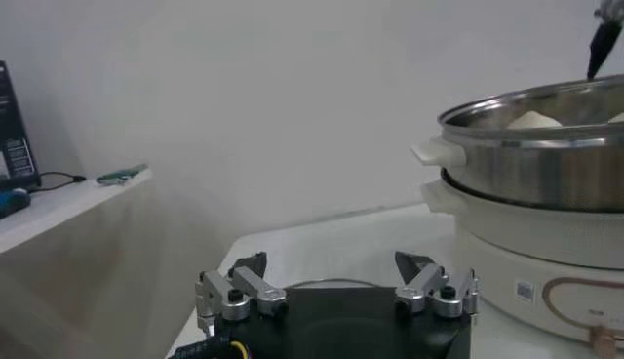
Estimate the distance from the camera to the steamer @ 546,161.
A) 38.3 cm
B) 26.3 cm
=> B)
Estimate the distance from the camera to pixel 440,58.
A) 192.9 cm
B) 109.0 cm
C) 61.7 cm
=> C)
Estimate the distance from the camera to pixel 75,259.
A) 28.5 cm
B) 47.4 cm
C) 78.9 cm
D) 17.1 cm
=> C)
Estimate the distance from the camera to pixel 557,241.
A) 28.1 cm
B) 47.2 cm
=> A)
Estimate the distance from the camera to pixel 534,228.
A) 43.8 cm
B) 29.0 cm
C) 19.2 cm
D) 12.7 cm
=> B)
